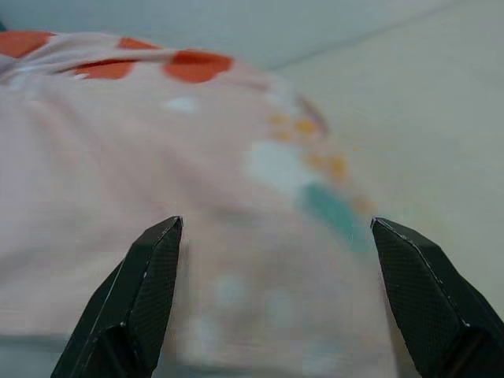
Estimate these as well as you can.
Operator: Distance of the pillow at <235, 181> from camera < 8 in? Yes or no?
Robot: Yes
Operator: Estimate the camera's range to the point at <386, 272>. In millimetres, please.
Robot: 98 mm
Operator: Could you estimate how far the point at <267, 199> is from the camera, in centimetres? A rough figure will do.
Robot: 12 cm
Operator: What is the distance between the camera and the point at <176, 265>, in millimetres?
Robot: 97 mm
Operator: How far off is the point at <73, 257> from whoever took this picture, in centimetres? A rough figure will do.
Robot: 11 cm
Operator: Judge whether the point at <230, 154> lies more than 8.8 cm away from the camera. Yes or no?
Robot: Yes
